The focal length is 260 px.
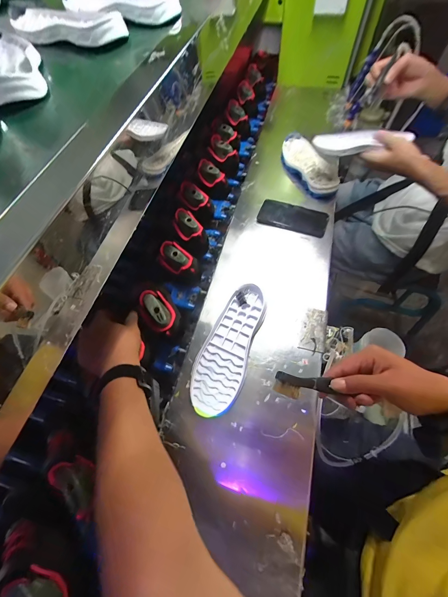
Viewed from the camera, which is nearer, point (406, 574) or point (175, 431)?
point (406, 574)

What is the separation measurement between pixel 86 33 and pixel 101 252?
371 mm

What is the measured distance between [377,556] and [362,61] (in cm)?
114.4

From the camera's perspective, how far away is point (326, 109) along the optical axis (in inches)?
32.12

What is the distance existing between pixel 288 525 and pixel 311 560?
346mm

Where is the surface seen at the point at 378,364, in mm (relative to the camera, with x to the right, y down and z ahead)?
(188, 81, 313)

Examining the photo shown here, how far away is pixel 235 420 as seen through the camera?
41.6 cm

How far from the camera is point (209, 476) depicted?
38.5cm

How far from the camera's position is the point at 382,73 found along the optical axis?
0.543 metres

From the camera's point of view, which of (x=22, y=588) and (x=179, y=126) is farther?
(x=179, y=126)

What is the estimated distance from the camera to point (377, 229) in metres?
0.701

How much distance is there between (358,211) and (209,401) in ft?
2.319

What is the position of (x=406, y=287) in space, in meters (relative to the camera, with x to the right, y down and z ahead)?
(0.528, -0.032, 0.745)

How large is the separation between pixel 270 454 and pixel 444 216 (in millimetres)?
643

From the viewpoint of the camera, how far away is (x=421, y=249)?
65.4 centimetres

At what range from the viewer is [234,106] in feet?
2.580

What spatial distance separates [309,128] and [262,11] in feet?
1.135

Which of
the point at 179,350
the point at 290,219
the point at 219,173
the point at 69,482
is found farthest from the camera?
the point at 219,173

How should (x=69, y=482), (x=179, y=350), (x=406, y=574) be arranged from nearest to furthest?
1. (x=406, y=574)
2. (x=69, y=482)
3. (x=179, y=350)

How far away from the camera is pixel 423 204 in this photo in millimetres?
619

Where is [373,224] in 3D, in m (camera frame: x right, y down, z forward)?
(0.410, -0.204, 0.708)

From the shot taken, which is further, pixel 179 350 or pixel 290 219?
pixel 290 219

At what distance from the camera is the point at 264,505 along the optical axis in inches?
14.40
